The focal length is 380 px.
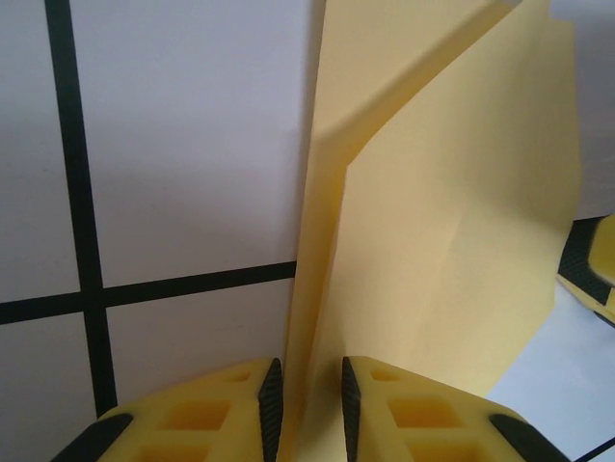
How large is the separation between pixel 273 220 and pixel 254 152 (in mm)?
16

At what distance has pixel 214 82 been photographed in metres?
0.08

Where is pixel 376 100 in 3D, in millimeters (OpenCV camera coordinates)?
(18, -33, 98)

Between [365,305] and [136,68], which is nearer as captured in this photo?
[136,68]

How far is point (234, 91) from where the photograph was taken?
84mm

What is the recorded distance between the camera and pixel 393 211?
0.331 feet

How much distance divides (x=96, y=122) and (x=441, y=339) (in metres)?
0.10

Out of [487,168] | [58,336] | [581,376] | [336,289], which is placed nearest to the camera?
[58,336]

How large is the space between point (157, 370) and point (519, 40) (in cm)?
13.9

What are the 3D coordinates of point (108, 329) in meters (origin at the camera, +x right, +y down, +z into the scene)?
(-0.040, 0.020, 0.076)

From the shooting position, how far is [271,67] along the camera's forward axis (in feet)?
0.29

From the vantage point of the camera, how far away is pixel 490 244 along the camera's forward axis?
4.71 inches

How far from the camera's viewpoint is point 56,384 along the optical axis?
7.3cm

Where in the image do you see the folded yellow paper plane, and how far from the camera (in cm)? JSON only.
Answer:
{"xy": [433, 242], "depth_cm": 10.8}

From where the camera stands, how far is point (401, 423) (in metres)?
0.07

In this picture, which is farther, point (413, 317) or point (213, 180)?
point (413, 317)

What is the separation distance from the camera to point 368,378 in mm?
77
